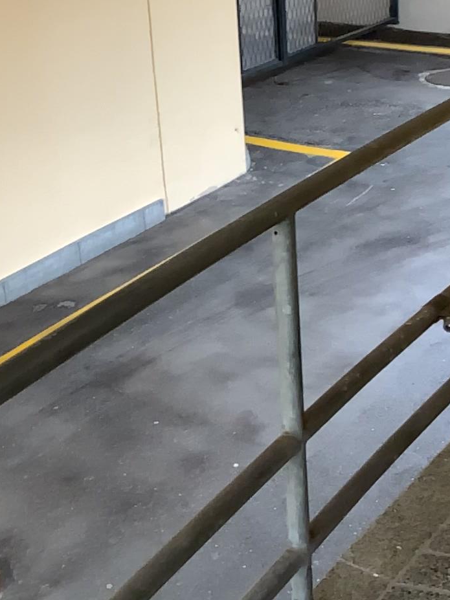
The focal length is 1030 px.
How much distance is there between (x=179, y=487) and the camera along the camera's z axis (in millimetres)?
4084

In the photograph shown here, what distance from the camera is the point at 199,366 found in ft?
16.6

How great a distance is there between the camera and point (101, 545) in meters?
3.87

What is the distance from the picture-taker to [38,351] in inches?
52.0

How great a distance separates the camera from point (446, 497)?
8.24 feet

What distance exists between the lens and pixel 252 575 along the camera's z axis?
321 cm

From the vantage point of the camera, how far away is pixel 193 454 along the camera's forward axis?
169 inches

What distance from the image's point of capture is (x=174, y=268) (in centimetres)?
166

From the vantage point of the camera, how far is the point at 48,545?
390 centimetres
